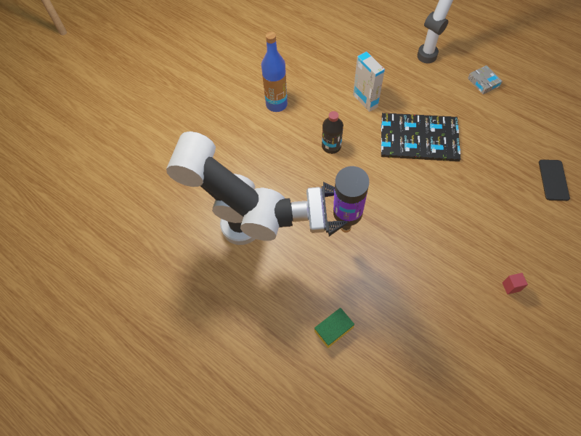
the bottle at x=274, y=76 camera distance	1.6m
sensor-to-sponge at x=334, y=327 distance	1.3m
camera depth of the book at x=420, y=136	1.6m
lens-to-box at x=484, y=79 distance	1.7m
